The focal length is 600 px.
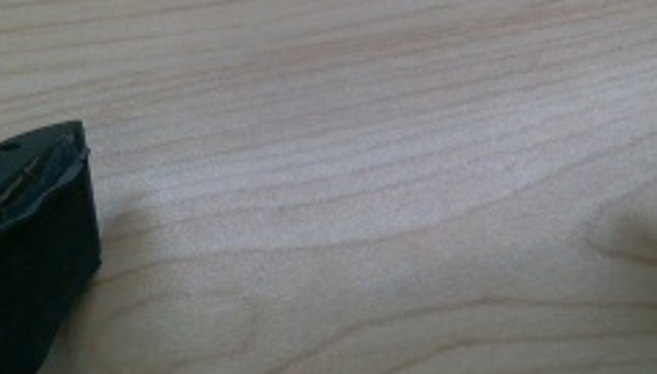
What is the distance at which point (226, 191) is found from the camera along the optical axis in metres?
0.102

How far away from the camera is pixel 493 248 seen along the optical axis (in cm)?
9.9

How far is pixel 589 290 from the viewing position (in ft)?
0.317

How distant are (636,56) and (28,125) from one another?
11.3cm

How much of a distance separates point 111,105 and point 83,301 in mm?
35

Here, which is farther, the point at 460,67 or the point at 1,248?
the point at 460,67

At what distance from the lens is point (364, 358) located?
0.307 ft

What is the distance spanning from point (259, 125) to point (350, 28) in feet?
0.086

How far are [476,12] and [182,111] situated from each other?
0.059 metres

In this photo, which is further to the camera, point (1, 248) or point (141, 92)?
point (141, 92)

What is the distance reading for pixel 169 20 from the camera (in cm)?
11.3

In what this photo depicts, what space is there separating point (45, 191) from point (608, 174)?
8.8 cm

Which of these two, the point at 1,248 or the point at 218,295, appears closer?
the point at 1,248

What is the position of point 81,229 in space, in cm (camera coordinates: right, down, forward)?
(-3.3, 0.6, 8.0)

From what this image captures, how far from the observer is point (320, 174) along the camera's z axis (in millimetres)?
103

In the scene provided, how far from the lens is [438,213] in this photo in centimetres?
10.1

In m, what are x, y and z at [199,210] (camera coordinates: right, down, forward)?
(-0.022, 0.004, 0.101)

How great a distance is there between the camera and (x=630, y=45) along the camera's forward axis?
0.366ft

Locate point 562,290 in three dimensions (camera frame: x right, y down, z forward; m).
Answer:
(0.037, 0.016, 0.097)

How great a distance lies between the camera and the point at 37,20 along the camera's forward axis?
0.372 ft
